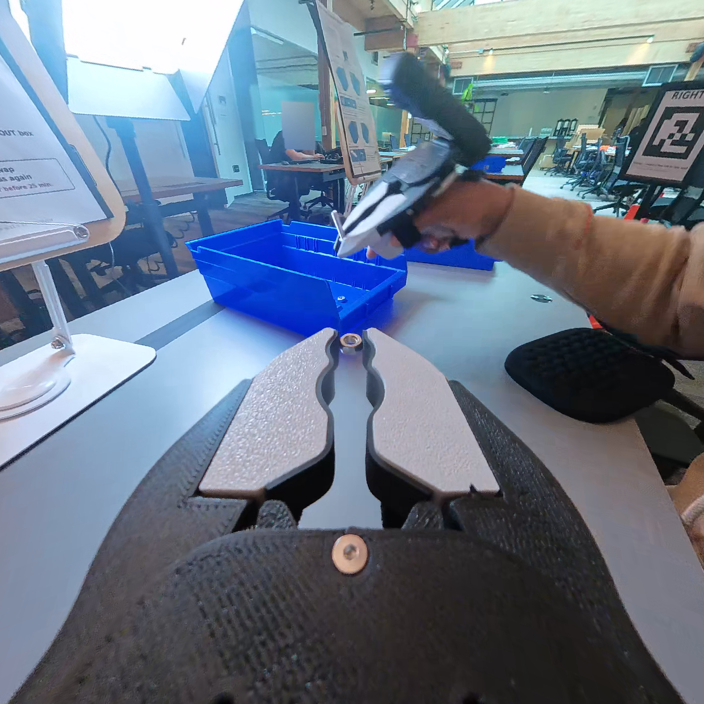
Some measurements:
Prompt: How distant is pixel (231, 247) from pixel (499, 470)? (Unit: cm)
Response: My estimate is 56.5 cm.

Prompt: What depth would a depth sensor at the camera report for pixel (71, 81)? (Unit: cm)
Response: Close to 43.4 cm.

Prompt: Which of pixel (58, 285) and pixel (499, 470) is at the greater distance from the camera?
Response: Pixel (58, 285), I'd say.

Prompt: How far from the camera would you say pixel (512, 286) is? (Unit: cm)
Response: It's 58.6 cm away.

